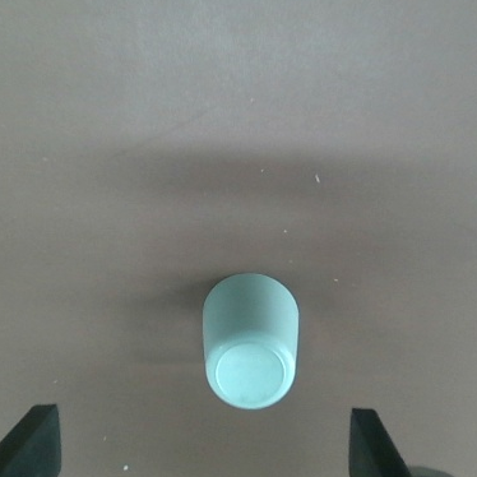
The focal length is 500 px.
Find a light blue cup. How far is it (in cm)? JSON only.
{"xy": [249, 309], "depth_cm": 32.6}
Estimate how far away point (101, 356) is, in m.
0.40
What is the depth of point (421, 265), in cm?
37.2
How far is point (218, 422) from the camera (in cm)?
41.2
